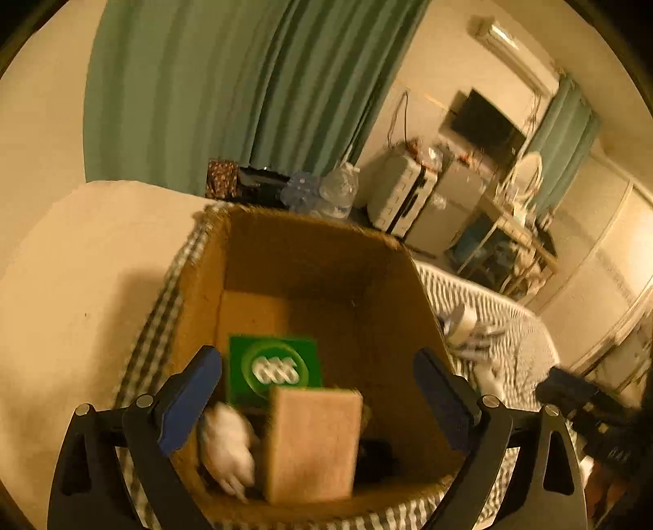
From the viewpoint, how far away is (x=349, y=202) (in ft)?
4.938

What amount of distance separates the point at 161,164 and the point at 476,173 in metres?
1.840

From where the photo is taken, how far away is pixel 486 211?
1655 mm

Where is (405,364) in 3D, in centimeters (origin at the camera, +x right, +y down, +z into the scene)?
(9.8, 9.6, 25.6)

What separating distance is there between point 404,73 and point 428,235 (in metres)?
1.256

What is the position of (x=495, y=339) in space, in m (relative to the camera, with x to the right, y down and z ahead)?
(0.336, 0.115, 0.375)

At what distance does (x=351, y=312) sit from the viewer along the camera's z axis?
14.70 inches

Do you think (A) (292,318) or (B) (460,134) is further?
(B) (460,134)

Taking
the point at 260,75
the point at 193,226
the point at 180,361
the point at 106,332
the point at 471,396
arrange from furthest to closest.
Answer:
the point at 260,75 → the point at 193,226 → the point at 106,332 → the point at 180,361 → the point at 471,396

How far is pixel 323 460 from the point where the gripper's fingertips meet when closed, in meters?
0.108

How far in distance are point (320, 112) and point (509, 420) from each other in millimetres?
1974

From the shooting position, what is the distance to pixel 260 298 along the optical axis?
340 millimetres

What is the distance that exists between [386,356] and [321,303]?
124 millimetres

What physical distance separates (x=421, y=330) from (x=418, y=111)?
6.148 feet

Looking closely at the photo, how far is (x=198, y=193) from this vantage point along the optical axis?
113.4cm

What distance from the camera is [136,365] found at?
234 millimetres

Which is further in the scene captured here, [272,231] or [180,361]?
[272,231]

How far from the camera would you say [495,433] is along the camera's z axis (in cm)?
4.8

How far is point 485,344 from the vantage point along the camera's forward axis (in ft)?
1.255

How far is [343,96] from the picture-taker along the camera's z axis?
144.4 cm

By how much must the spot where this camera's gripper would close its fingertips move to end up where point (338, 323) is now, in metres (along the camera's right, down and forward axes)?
(0.032, 0.030, 0.227)

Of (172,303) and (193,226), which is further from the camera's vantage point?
(193,226)

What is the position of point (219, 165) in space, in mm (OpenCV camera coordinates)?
(-595, -696, 1359)

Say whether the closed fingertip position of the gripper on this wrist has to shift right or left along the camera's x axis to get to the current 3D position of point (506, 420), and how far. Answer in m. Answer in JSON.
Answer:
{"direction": "right", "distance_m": 0.059}

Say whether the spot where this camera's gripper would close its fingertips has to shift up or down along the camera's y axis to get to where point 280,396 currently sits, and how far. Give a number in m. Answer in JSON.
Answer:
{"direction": "down", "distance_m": 0.052}

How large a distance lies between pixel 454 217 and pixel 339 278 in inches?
66.73

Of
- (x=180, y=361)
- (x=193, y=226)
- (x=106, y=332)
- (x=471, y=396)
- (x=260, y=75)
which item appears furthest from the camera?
(x=260, y=75)
